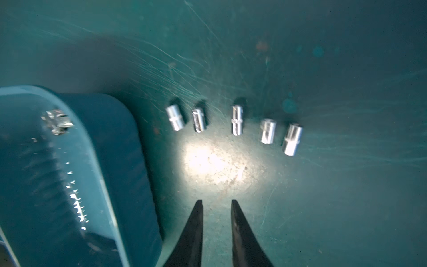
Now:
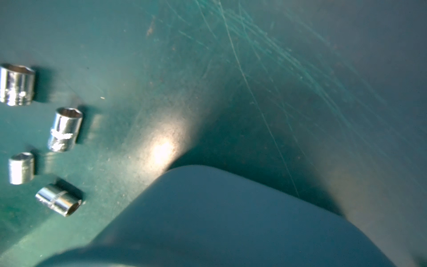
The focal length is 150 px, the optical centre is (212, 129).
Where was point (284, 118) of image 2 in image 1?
[69, 65]
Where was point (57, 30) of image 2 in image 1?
out of view
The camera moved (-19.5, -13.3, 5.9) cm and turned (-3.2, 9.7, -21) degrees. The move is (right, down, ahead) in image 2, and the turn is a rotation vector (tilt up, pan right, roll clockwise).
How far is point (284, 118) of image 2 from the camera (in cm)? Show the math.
In image 1: (69, 65)
Lens distortion: small
With the camera's turn undone = (69, 65) rotated by (3.2, -9.7, 21) degrees = (49, -23)
Disparity in x = 49 - 284 = -235 px
Pixels from centre = 49 - 212 = -163 px
Depth = (focal length × move right - pixels from centre × move ahead) / disparity = (150 × (-19.5) - (-163) × 5.9) / (-235) = (-2925 - (-961.7)) / (-235) = -1963.3 / (-235) = 8.4 cm
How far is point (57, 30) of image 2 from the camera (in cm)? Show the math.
In image 1: out of view, so can't triangulate
Estimated depth ≈ 8.7 cm
